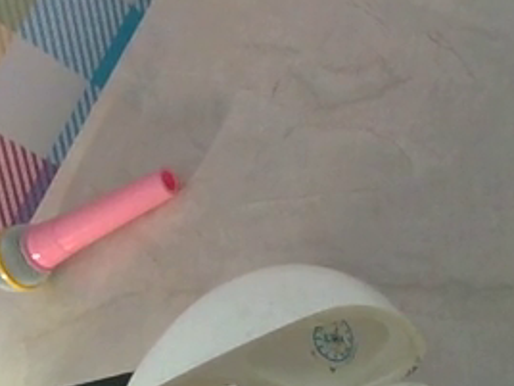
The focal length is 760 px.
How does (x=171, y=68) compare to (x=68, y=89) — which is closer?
(x=171, y=68)

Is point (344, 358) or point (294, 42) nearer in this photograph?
point (344, 358)

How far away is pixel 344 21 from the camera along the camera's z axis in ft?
1.62

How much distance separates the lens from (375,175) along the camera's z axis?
419 millimetres

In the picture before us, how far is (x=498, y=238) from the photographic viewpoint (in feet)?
1.16

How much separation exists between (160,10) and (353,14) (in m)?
0.24

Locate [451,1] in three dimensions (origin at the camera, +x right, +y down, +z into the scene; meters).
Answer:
(0.111, -0.111, 0.438)

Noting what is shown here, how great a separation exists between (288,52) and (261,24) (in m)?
0.05

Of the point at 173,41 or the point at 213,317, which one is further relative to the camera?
the point at 173,41

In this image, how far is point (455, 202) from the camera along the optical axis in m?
0.38

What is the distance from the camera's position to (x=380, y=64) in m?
0.45

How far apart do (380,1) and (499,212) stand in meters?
0.18

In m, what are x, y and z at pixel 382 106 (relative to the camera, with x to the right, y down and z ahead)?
(0.072, -0.050, 0.438)

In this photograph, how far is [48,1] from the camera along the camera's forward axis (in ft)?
2.24

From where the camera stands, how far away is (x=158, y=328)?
0.48 metres

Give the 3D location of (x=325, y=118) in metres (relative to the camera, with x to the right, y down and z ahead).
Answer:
(0.041, -0.046, 0.466)

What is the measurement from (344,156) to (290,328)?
0.35 meters

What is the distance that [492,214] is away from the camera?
362 mm

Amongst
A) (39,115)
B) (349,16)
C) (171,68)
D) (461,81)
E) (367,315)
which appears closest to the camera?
(367,315)

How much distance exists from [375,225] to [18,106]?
414 millimetres

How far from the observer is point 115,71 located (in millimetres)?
672

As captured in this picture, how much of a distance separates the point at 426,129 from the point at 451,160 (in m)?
0.03

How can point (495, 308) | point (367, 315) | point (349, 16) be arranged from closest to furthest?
point (367, 315) < point (495, 308) < point (349, 16)
